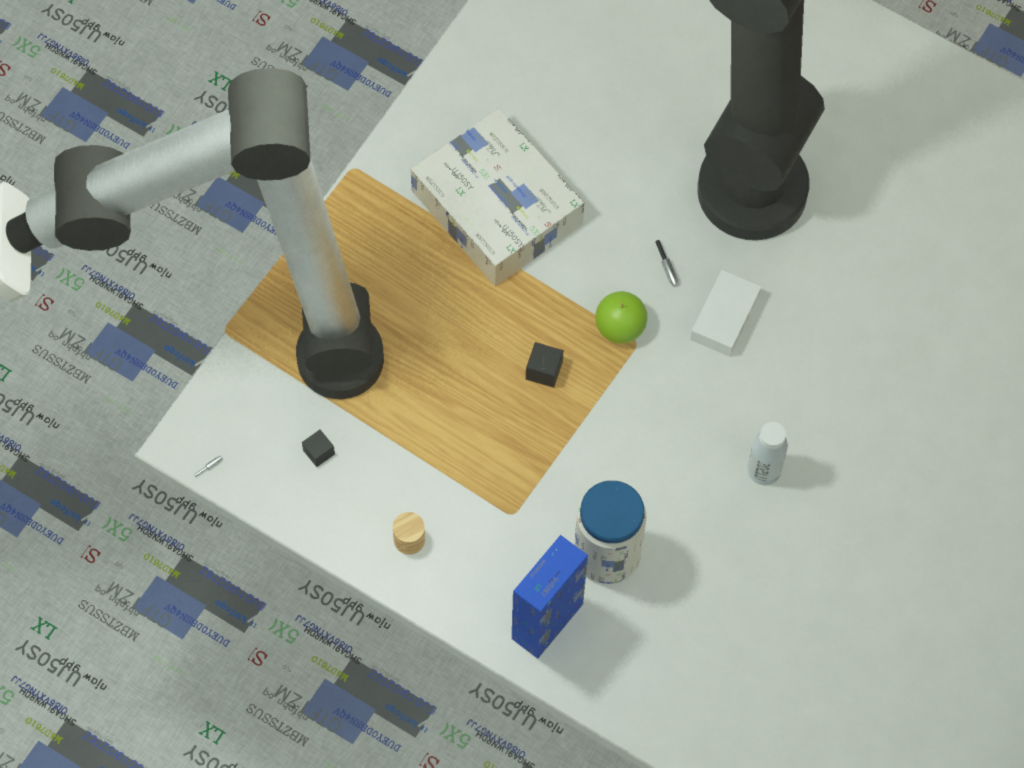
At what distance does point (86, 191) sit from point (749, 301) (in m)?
0.892

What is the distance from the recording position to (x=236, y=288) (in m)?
4.638

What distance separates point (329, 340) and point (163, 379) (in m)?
1.163

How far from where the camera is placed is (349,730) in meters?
4.350

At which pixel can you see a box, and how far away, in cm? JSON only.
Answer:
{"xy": [497, 196], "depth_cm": 362.1}

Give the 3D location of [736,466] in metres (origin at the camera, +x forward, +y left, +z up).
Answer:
(3.548, -0.276, -0.101)

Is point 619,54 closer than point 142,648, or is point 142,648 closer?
point 619,54

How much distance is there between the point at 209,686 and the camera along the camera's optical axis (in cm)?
437.5

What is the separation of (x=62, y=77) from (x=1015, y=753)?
7.025 ft

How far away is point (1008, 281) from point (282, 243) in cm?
97.6

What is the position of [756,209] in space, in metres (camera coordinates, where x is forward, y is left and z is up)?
(3.649, -0.309, 0.220)

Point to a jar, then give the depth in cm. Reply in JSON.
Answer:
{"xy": [611, 530], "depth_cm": 335.3}

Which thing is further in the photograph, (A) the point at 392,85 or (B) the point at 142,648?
(A) the point at 392,85

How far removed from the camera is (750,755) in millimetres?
3403

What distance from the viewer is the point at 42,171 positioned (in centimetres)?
471.8

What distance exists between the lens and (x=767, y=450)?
3.452m

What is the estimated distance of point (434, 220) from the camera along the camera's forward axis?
3.676m

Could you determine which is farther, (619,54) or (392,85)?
(392,85)

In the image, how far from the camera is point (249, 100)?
2995 millimetres
